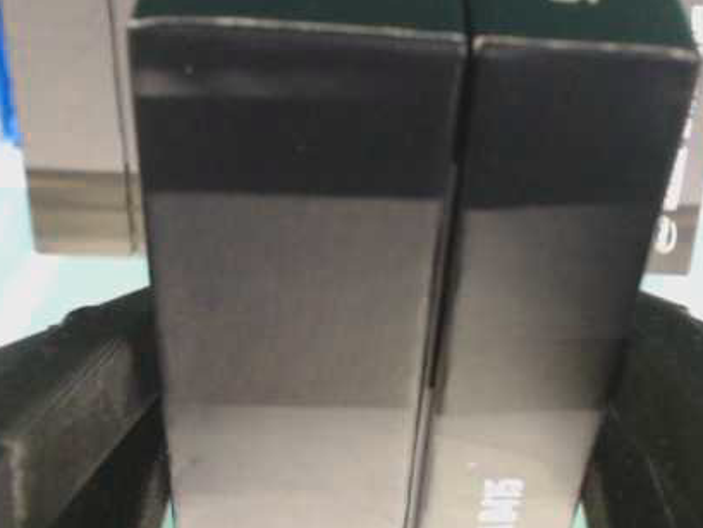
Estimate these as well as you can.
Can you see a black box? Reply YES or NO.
YES.

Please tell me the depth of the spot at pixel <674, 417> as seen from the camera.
10.9 centimetres.

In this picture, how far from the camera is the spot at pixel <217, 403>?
12.5 centimetres.

